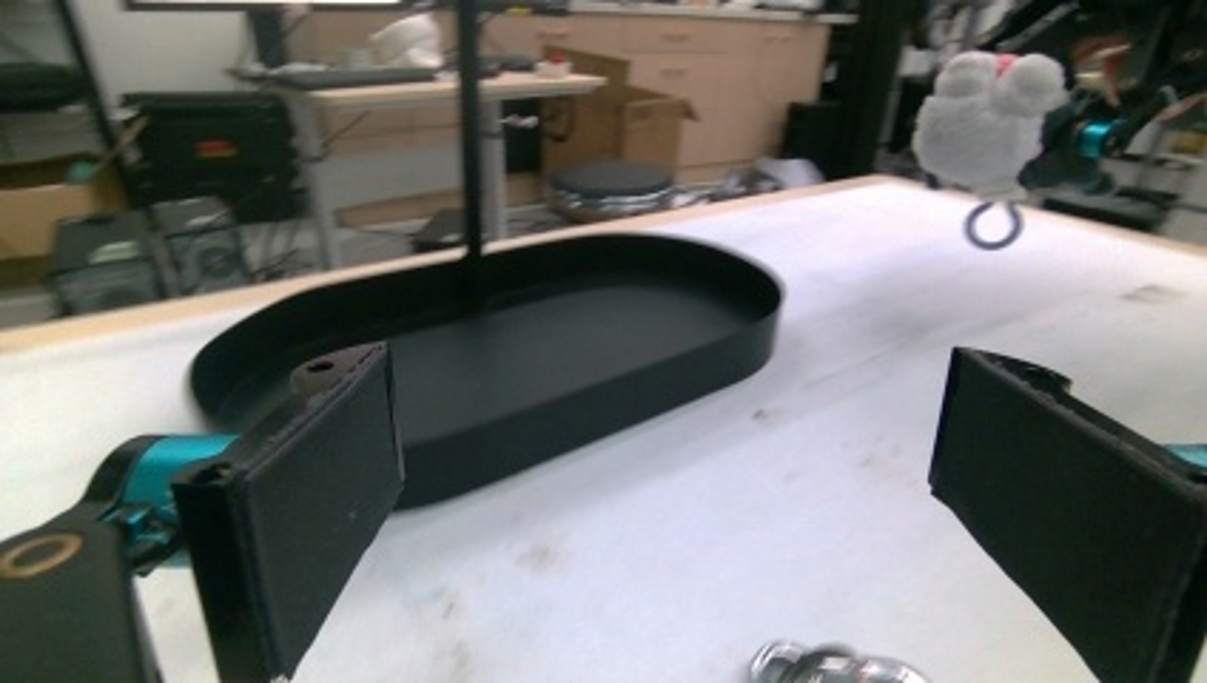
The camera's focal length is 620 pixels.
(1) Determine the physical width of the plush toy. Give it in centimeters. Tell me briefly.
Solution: Approximately 4.8 cm.
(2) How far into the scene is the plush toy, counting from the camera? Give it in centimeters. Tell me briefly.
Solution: Around 26.3 cm.
